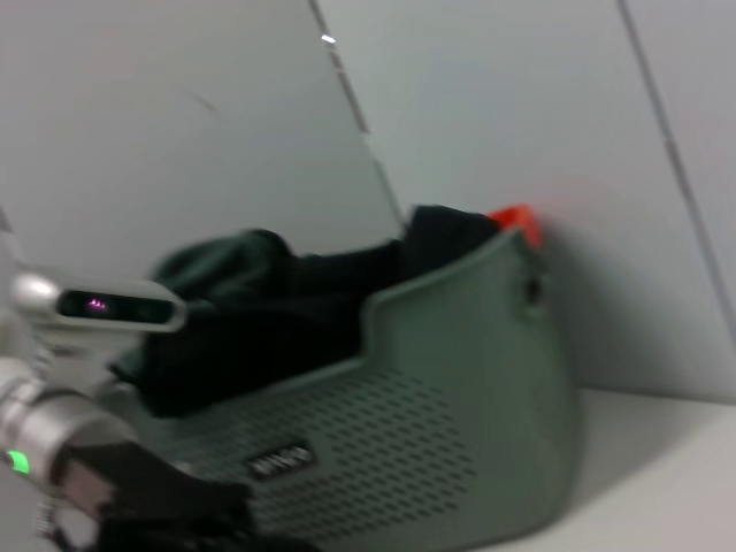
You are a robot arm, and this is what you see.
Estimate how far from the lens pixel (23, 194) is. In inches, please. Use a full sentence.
The distance between the lens and pixel (23, 194) is 28.3in.

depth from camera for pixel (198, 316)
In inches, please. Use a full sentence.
The range from the camera to pixel (198, 316) is 21.9in.

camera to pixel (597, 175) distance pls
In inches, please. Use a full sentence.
In camera coordinates, pixel (597, 175) has a depth of 22.6in.

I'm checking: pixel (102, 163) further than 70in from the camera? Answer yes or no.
no

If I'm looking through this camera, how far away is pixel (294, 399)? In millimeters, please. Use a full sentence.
The estimated depth of pixel (294, 399) from the camera is 486mm.

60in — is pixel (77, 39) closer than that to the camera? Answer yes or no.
yes

